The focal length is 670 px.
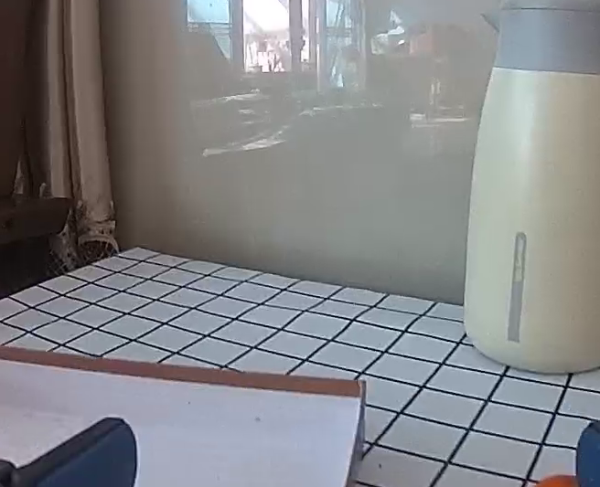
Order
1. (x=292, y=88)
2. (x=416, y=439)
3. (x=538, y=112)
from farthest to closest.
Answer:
(x=292, y=88)
(x=538, y=112)
(x=416, y=439)

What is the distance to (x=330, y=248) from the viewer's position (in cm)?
70.6

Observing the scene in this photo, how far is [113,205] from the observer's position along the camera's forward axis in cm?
86.2

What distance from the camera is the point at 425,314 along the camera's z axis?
58.6 cm

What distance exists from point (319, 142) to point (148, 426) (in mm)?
369

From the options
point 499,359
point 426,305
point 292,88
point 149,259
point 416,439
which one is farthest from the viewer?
point 149,259

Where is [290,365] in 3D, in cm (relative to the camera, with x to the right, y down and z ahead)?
(-0.8, 9.0, 50.1)

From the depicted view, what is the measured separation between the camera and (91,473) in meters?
0.108

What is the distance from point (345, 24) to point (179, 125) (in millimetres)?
240

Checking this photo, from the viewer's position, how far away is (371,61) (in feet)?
2.089

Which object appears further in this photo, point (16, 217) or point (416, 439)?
point (16, 217)

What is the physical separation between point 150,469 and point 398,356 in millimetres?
220

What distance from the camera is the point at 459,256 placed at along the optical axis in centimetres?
63.3

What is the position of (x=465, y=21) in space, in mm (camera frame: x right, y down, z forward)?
(145, -201, 579)

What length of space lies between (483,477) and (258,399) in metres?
0.137

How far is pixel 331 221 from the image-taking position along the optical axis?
2.294 ft

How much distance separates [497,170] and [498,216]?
0.032 meters

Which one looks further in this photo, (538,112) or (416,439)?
(538,112)

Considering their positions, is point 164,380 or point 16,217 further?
point 16,217

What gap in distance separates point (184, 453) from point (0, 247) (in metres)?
0.466

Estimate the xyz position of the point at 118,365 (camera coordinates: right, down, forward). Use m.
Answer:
(-0.113, 0.075, 0.408)

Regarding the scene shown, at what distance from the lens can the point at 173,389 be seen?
0.402 meters

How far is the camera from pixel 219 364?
20.09 inches
